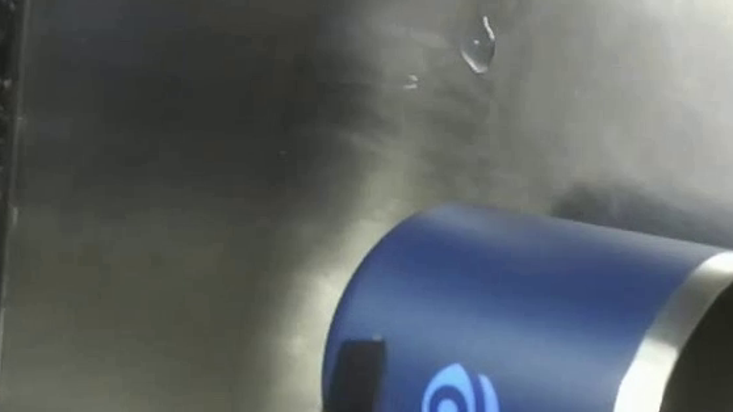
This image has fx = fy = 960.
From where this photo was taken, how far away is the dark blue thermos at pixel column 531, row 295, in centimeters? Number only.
24.1
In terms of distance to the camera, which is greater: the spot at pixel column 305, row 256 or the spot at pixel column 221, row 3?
spot at pixel column 305, row 256
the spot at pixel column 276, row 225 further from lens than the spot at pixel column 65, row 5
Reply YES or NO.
YES.
